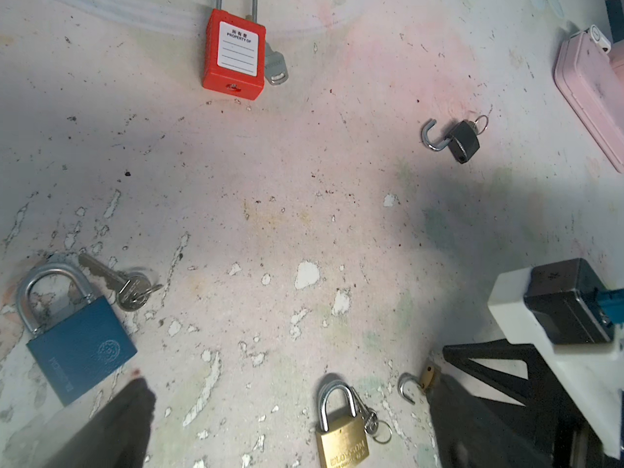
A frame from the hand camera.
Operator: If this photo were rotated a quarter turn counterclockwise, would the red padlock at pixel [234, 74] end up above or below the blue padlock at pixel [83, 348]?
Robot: Above
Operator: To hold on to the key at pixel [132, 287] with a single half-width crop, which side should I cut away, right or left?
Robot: Right
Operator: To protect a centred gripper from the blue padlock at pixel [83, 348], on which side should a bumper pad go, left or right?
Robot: Left
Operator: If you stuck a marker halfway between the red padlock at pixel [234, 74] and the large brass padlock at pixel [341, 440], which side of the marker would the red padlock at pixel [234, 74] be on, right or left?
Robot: Left
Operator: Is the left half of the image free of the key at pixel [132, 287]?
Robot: No
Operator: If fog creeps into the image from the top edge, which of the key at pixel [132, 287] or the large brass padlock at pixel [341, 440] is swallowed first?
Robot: The key
